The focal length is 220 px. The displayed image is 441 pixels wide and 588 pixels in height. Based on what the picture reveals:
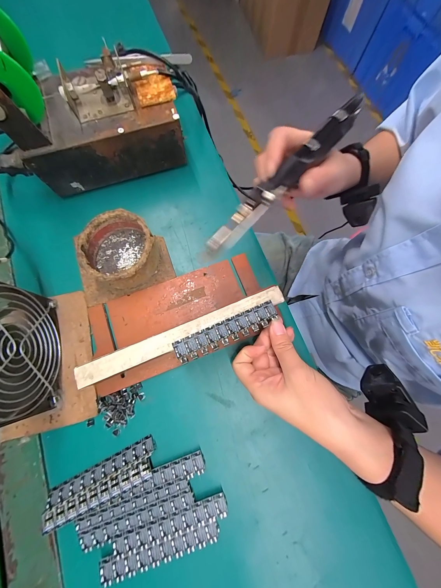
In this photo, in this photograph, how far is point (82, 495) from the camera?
216 mm

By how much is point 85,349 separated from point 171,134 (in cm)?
27.2

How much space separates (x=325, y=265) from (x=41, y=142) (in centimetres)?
42.9

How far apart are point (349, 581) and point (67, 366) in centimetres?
35.0

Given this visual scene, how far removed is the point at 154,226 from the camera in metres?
0.30

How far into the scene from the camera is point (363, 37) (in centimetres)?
128.5

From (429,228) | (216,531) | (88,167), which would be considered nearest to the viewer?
(429,228)

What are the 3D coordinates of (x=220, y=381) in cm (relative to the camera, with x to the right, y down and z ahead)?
(0.0, 9.9, 25.3)

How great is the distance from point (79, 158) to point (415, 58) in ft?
6.00

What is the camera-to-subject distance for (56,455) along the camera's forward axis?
0.23 meters

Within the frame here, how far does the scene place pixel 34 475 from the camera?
22.7 cm

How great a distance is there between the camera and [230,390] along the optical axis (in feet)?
0.82

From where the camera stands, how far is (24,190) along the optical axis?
30.7 cm

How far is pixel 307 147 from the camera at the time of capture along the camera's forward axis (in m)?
0.20

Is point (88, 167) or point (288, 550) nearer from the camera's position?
point (288, 550)

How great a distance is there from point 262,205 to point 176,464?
0.863ft

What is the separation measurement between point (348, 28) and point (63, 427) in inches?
89.57

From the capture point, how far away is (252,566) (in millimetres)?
211

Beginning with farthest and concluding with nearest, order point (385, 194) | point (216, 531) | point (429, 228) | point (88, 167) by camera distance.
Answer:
point (88, 167) → point (385, 194) → point (216, 531) → point (429, 228)

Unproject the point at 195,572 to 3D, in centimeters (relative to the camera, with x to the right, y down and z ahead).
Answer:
(-2.4, 26.5, 21.3)

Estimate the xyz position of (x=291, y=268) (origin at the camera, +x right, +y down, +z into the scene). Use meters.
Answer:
(0.146, -0.053, 0.460)

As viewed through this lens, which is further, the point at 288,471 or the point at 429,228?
the point at 288,471

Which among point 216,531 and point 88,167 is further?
point 88,167
